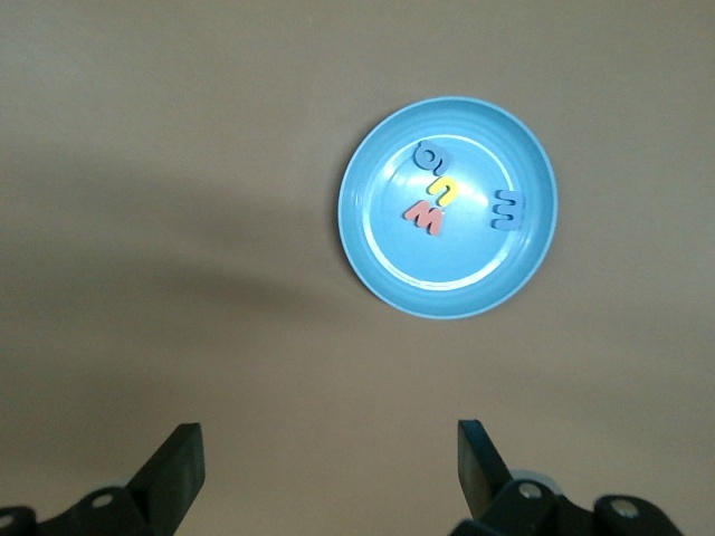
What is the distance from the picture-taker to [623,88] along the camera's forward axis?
401mm

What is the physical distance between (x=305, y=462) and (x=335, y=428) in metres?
0.051

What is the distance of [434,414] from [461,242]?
0.602ft

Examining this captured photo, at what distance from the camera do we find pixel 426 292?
41.4cm

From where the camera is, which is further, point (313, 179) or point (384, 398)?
point (384, 398)

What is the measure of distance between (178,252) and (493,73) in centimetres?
33.7

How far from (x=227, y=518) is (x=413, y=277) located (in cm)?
33.0

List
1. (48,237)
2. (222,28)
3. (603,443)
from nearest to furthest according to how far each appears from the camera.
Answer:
(222,28), (48,237), (603,443)

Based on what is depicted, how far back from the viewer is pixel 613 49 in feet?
1.293

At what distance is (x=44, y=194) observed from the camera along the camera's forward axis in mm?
390

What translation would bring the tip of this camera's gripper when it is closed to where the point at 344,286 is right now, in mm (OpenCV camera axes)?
(-4, -44, 259)

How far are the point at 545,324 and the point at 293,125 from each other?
316mm

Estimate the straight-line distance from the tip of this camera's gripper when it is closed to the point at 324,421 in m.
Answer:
0.301

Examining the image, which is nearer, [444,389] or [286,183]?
[286,183]

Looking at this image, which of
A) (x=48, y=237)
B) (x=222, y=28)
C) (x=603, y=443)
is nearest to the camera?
(x=222, y=28)

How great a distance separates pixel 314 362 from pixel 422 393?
117mm

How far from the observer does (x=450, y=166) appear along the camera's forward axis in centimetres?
39.8

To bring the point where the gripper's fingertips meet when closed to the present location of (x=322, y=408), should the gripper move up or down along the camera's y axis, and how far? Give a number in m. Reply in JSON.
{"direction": "down", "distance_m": 0.083}

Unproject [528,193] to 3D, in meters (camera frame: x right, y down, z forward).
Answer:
(0.158, -0.071, 0.402)

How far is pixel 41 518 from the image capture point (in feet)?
1.475

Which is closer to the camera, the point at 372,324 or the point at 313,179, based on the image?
the point at 313,179

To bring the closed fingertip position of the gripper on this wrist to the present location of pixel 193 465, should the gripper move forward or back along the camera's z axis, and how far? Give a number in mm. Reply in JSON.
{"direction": "back", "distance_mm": 23}

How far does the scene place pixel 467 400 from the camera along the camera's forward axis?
1.481ft

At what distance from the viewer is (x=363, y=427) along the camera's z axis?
451mm

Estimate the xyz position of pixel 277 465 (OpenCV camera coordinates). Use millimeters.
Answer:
(-87, 206, 454)

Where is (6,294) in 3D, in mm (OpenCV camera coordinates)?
(-335, 23, 405)

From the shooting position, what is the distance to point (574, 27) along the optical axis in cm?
38.9
